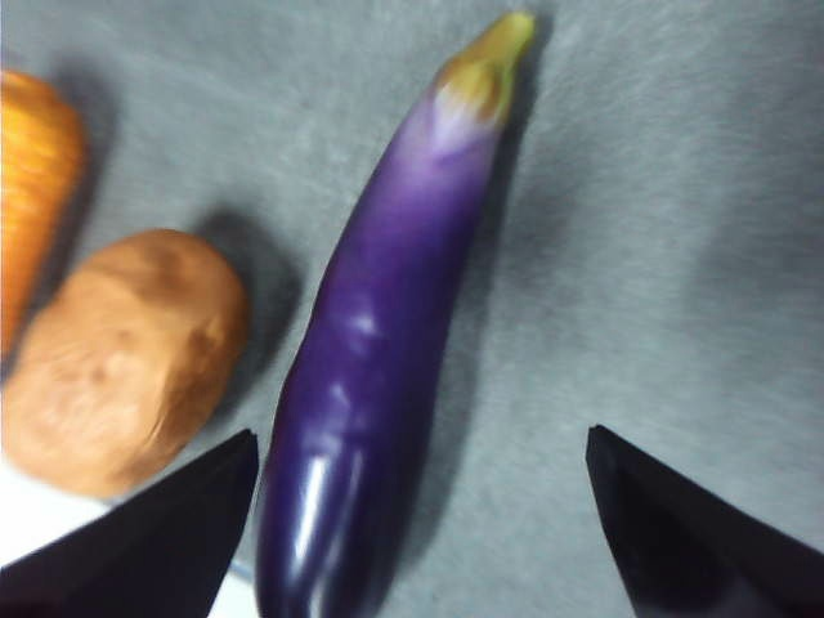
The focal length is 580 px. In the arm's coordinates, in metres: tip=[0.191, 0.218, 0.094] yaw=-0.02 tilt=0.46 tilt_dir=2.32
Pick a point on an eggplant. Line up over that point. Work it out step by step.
Eggplant: pixel (353, 419)
Going straight down, the gripper lands at: (493, 389)
Offset right in the image ≈ -0.024 m
Offset up in the image ≈ 0.001 m
Image right, in the arm's axes = (cos(yaw), sin(yaw)) = (cos(-0.02), sin(-0.02)) = (1.000, -0.020)
Image up, in the arm's axes = (-sin(yaw), cos(yaw)) = (0.020, 1.000)
Move = offset right × image right + offset up × image up = -0.024 × (1.000, -0.020) + 0.001 × (0.020, 1.000) = (-0.024, 0.001) m
New position = tip + move = (0.191, 0.218) + (-0.024, 0.001) = (0.167, 0.219) m
Length of the move = √((-0.024)² + 0.001²) = 0.024 m
Lined up already (within 0.02 m)? 0.024 ≥ 0.02, so no
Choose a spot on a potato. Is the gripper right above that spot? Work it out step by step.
Potato: pixel (130, 354)
Going straight down, the gripper lands at: (493, 389)
Offset right in the image ≈ -0.093 m
Offset up in the image ≈ 0.013 m
Image right, in the arm's axes = (cos(yaw), sin(yaw)) = (cos(-0.02), sin(-0.02)) = (1.000, -0.020)
Image up, in the arm's axes = (-sin(yaw), cos(yaw)) = (0.020, 1.000)
Move = offset right × image right + offset up × image up = -0.093 × (1.000, -0.020) + 0.013 × (0.020, 1.000) = (-0.093, 0.015) m
New position = tip + move = (0.191, 0.218) + (-0.093, 0.015) = (0.098, 0.233) m
Length of the move = √((-0.093)² + 0.015²) = 0.094 m
Lined up (within 0.02 m)? 0.094 ≥ 0.02, so no
